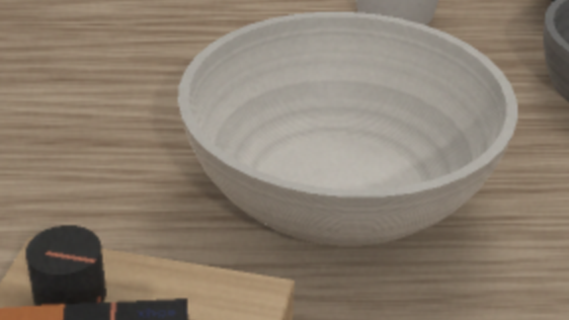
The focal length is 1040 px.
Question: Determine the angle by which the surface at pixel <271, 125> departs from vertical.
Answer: 46°

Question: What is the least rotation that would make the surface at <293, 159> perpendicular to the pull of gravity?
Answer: 0°

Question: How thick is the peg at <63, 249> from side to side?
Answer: 1.8 centimetres

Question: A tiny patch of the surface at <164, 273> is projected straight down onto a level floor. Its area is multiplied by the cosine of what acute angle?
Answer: 0°

